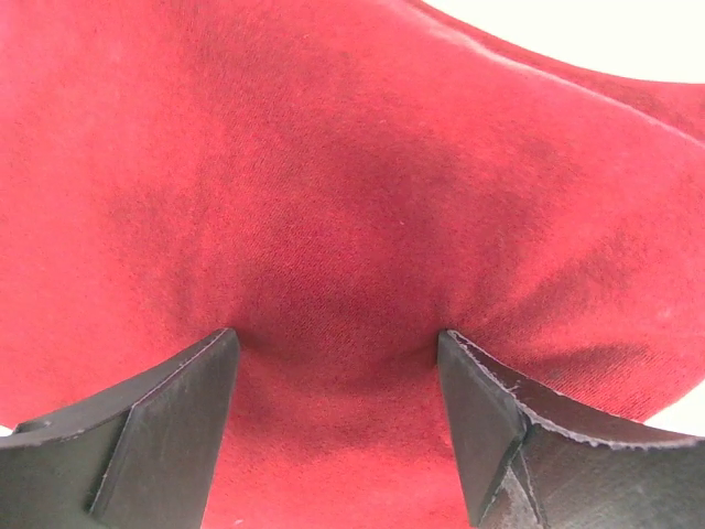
- whether the spot at pixel <114, 205> is farther from the viewer than the spot at pixel <469, 438>
Return a boolean.
- true
- Depth estimate for the spot at pixel <131, 328>, please. (in centimeters)
- 15.5 centimetres
- Which one is more distant from the lens: the spot at pixel <474, 236> or the spot at pixel <537, 407>?
- the spot at pixel <474, 236>
- What's the z-distance of the spot at pixel <607, 364> from the camera? (in centimeters)
- 14.0 centimetres
- Tell me the distance between the spot at pixel <607, 364> and the spot at pixel <474, 236>. (in centimeters)
- 6.1 centimetres
- What's the range from the camera to the spot at pixel <449, 111>? (in centimeters)
- 13.3 centimetres
- Between the spot at pixel <469, 438> and the spot at pixel <114, 205>, what's the distance? (in centimeters)
- 13.6 centimetres
